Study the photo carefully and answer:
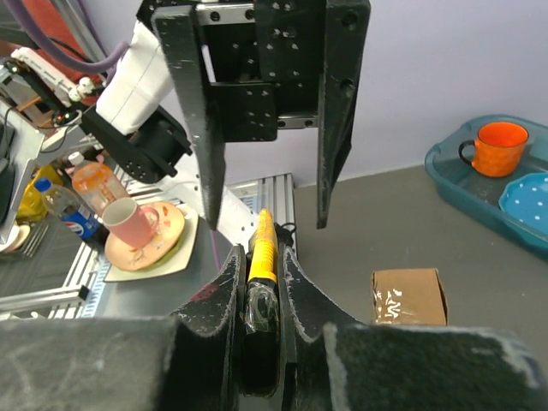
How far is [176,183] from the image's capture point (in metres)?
0.496

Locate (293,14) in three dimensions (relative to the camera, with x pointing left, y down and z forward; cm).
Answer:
(-1.0, -10.4, 17.9)

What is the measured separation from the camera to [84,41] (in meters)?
0.614

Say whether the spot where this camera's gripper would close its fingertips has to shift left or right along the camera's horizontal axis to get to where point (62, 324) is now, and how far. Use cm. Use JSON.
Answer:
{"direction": "left", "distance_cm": 1.7}

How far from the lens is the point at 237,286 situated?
0.099m

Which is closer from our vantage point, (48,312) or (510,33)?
(510,33)

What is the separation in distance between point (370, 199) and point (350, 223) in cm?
7.8

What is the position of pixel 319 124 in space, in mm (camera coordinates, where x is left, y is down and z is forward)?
(-27, -49, 195)

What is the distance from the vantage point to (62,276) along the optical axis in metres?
2.071

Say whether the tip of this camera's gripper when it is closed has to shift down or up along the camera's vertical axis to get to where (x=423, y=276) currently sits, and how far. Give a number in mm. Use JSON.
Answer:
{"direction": "down", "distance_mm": 58}

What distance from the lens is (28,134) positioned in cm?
48.5

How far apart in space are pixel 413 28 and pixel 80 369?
0.741 m

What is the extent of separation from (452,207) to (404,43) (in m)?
0.346

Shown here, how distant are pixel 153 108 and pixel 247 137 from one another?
204 millimetres

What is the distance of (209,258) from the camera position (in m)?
0.779

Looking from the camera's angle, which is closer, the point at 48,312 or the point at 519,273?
the point at 519,273

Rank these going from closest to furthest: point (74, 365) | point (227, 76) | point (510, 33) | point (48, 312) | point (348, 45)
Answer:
point (74, 365) → point (348, 45) → point (227, 76) → point (510, 33) → point (48, 312)

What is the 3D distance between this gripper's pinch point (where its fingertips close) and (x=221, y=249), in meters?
0.655

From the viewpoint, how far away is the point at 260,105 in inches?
8.94

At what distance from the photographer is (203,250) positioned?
0.799 m

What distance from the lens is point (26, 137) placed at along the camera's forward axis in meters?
0.485

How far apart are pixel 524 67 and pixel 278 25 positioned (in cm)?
72.7

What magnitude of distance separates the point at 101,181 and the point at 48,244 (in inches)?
74.68

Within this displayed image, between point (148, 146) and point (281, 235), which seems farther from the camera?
point (281, 235)

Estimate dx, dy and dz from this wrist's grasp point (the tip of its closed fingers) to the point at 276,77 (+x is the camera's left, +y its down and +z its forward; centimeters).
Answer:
(-0.6, -10.2, 6.1)

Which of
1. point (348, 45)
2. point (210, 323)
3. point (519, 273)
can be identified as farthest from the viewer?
point (519, 273)

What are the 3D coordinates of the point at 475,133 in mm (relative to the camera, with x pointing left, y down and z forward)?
(-439, -164, 723)
